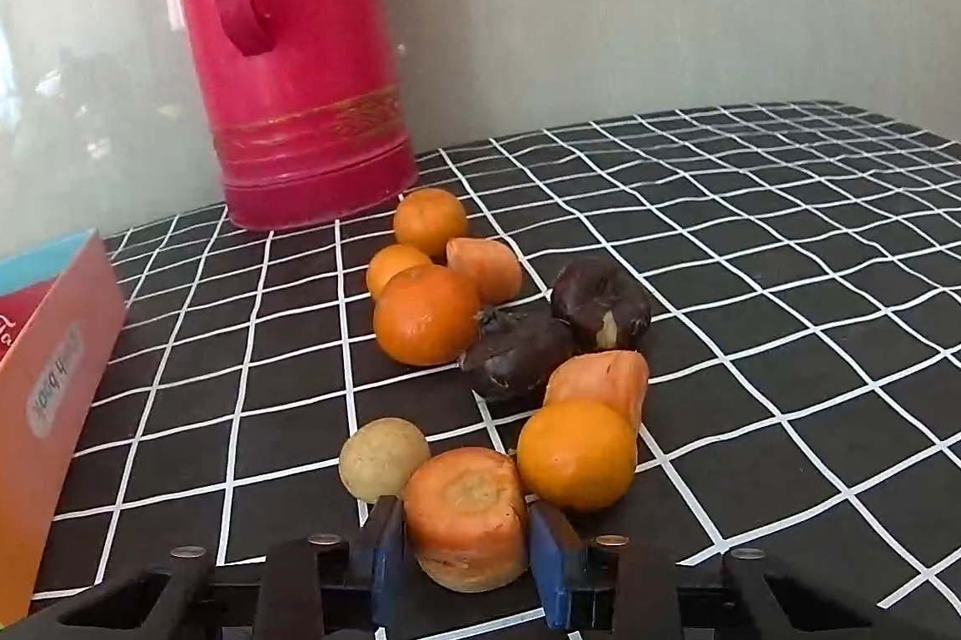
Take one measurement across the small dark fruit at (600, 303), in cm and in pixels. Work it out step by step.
Actual size: about 4.0 cm
Edges: (564, 267), (637, 340)
Size in the image = sqrt((637 - 564)^2 + (340 - 267)^2) = 103 px
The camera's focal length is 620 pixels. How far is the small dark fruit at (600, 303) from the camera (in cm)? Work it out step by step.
Depth = focal length * actual size / size in the image = 620 * 4.0 / 103 = 24.1 cm
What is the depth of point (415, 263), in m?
0.270
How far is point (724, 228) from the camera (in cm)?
32.0
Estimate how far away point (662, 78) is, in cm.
54.9
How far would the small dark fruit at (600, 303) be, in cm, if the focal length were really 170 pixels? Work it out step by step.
Depth = focal length * actual size / size in the image = 170 * 4.0 / 103 = 6.6 cm
